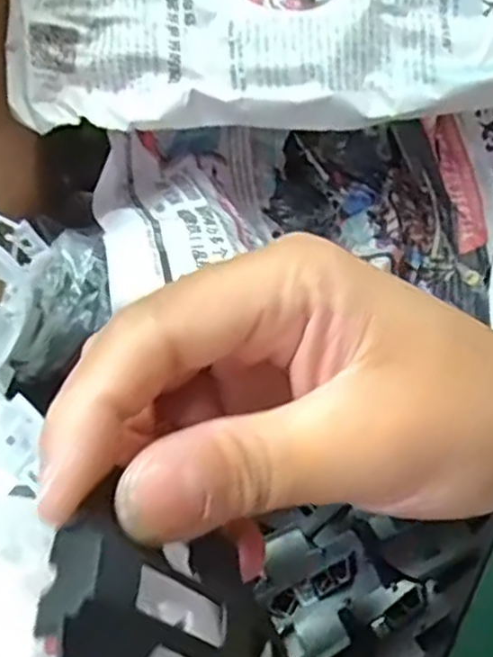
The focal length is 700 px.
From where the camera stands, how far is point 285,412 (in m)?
0.148

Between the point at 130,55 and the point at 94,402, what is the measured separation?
0.912 ft

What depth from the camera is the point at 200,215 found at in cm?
36.4

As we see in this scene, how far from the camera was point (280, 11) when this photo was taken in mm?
362

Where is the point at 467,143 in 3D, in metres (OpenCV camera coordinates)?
(0.136, -0.113, 0.424)

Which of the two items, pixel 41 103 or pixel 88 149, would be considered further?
pixel 88 149

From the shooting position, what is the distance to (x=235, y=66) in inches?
14.32

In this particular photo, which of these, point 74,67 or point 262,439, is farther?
point 74,67

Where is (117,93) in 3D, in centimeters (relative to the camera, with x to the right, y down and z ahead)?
(-6.4, -11.8, 37.0)

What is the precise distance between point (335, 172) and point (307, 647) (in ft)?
0.990

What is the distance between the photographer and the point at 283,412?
148mm

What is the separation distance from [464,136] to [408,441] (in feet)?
1.094

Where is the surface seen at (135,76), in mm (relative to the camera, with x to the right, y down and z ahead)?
(-54, -127, 370)

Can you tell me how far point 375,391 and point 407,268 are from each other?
288 millimetres

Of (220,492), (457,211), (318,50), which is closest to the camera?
(220,492)

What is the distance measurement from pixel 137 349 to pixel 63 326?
0.230 metres

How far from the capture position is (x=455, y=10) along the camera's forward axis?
360mm

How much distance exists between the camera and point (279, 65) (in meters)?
0.357

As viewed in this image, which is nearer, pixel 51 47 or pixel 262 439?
pixel 262 439

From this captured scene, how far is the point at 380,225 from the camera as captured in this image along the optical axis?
1.387 ft

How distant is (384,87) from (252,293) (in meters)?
0.252

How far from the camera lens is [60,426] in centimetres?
13.0

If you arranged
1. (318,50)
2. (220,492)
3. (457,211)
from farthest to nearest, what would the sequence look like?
1. (457,211)
2. (318,50)
3. (220,492)
